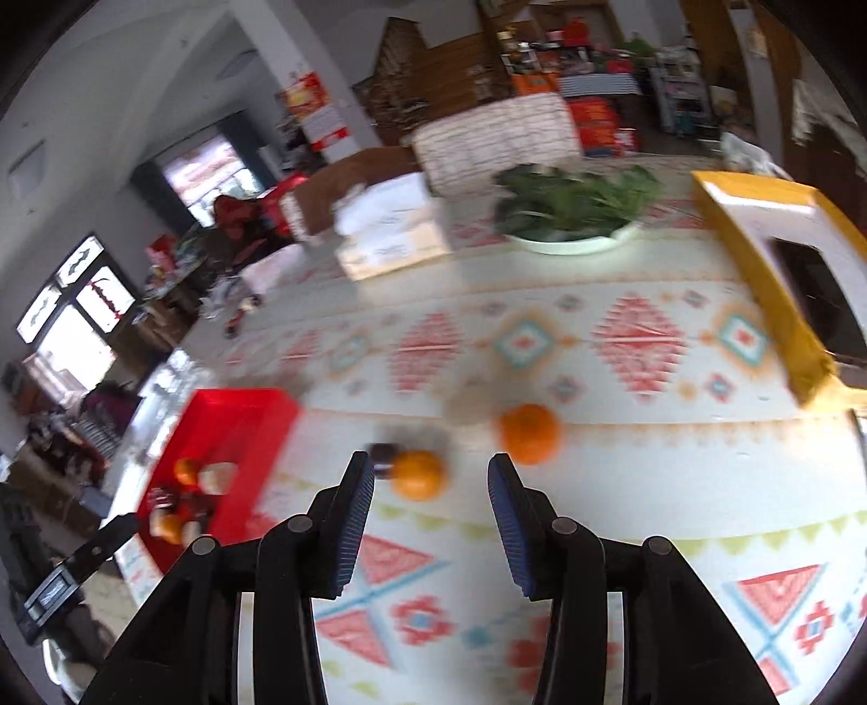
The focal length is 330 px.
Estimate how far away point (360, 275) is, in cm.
43.7
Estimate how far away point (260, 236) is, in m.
3.30
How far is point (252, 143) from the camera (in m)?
5.04
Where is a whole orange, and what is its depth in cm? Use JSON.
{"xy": [531, 431], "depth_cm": 17.5}
